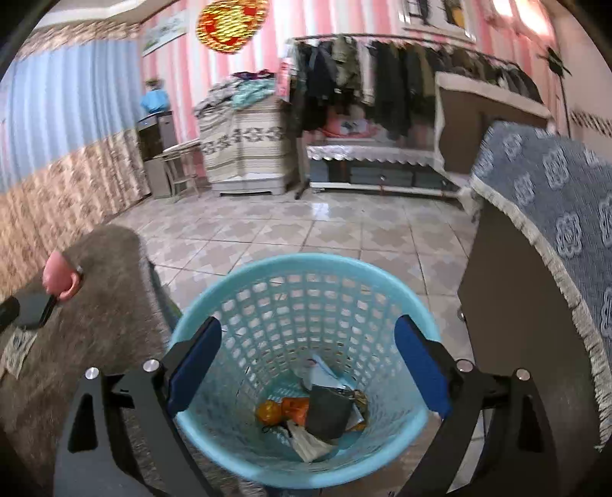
Input: Depth reading at the floor at pixel 344,233? Measure in millimeters.
Output: 1339
Input: What's the depth of the orange wrapper at pixel 283,409 in this frame? Measure in millimeters.
Output: 312
Input: So how far is the basket at pixel 306,275 from the surface at 224,169? Measure in millimeters.
Output: 1892
Input: I want to know how far the dark pouch at pixel 329,411 is from the camera. Measure in millimeters.
Output: 260
Input: How far are the dark pouch at pixel 329,411 and the floor at pixel 344,233 from each other? Measure in millimeters.
Output: 1139
Input: Compute the norm of the vector from the orange wrapper at pixel 283,409 to the surface at 361,58. Measure in millimeters.
Output: 1870
